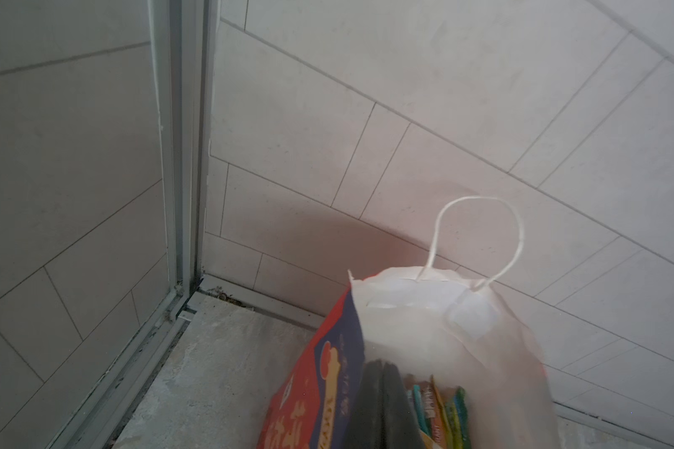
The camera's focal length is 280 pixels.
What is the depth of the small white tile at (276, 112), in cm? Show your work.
Physical span: about 13.2 cm
Edges: (251, 171), (298, 62)
Span in the image = sqrt((298 - 251)^2 + (171 - 62)^2) = 119 px
Depth = focal length * physical span / span in the image = 280 * 13.2 / 119 = 31.1 cm
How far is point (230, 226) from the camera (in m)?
0.388
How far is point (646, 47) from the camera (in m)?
0.232
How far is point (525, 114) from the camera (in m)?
0.271
